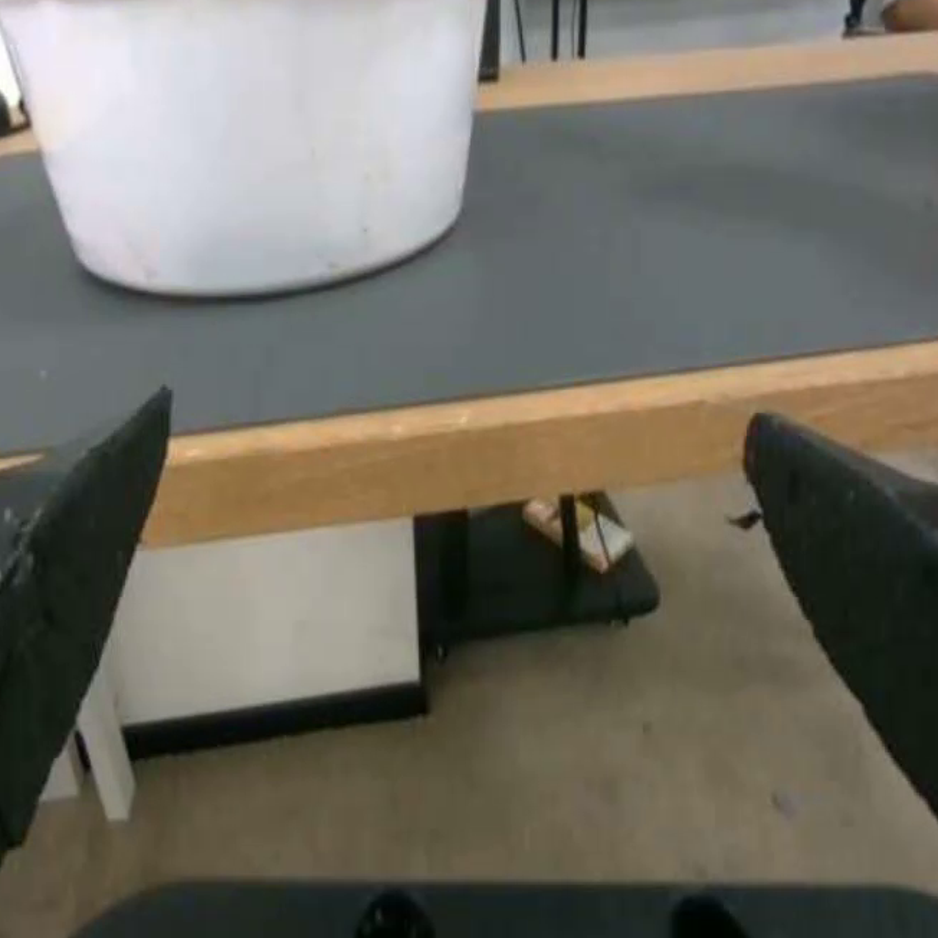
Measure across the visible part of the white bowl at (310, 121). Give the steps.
True span: about 18.8 cm
Edges: (38, 138), (473, 111)
Span in the image = sqrt((473 - 38)^2 + (138 - 111)^2) = 436 px
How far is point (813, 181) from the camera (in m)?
0.39
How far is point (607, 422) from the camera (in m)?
0.24
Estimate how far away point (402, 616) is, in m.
1.12
